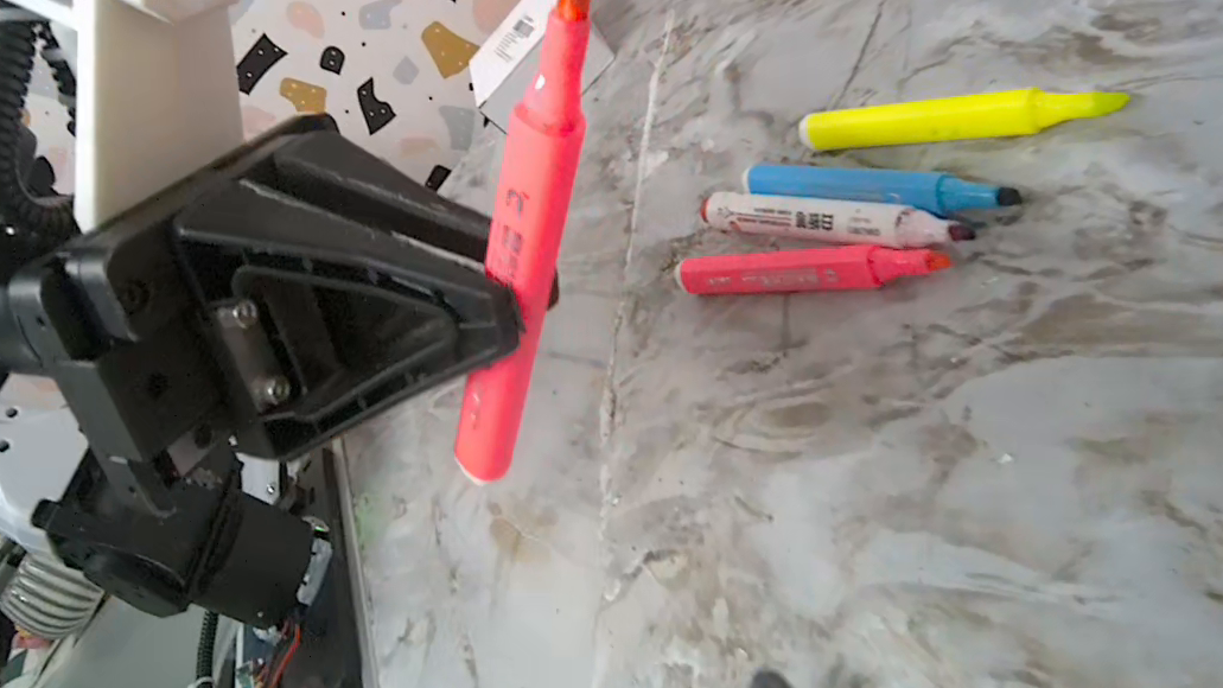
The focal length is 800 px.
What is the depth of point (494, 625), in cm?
35.6
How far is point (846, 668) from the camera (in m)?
0.234
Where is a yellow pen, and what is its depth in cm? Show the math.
Position in the image: (1014, 112)
Endpoints: (800, 134), (1127, 102)
Span in the image = √((1127 - 800)² + (134 - 102)²) = 329 px
True span ≈ 11.7 cm
Distance = focal length × true span / span in the image = 800 × 11.7 / 329 = 28.4 cm
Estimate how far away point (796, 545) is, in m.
0.266
